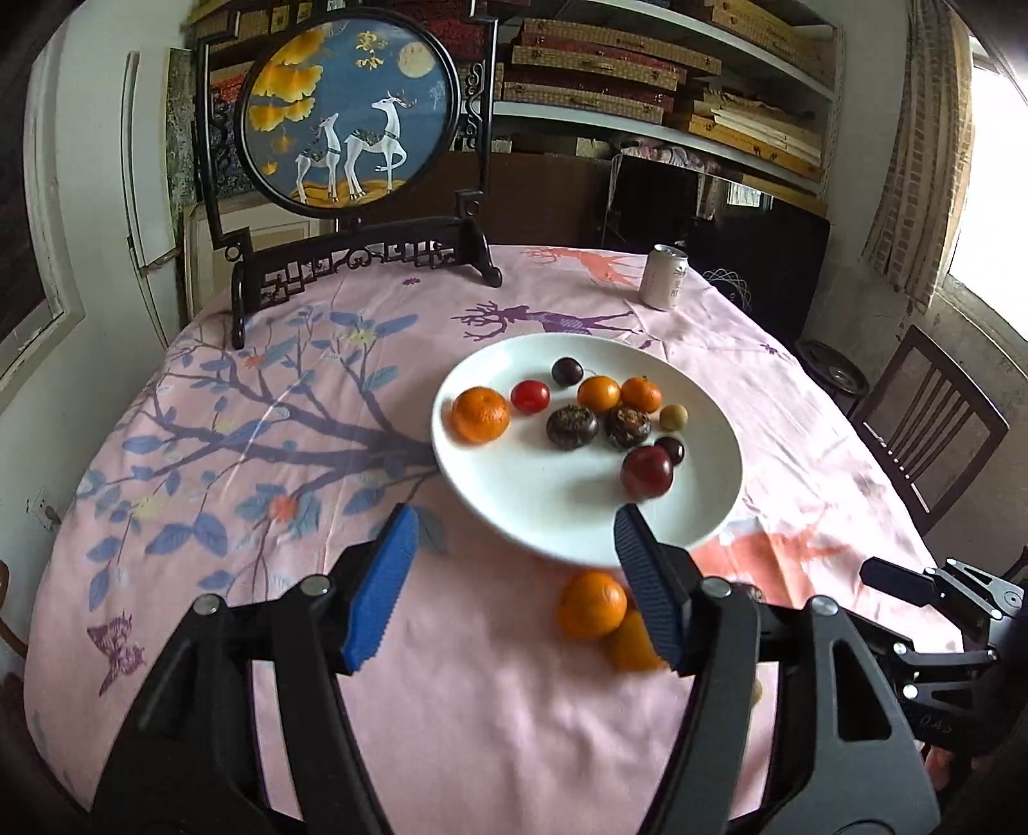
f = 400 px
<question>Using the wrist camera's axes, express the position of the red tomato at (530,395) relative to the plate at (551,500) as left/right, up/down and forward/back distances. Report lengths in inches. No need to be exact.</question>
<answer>1 inch to the left, 3 inches up and 2 inches forward</answer>
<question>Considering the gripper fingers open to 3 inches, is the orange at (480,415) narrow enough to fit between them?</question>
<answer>yes</answer>
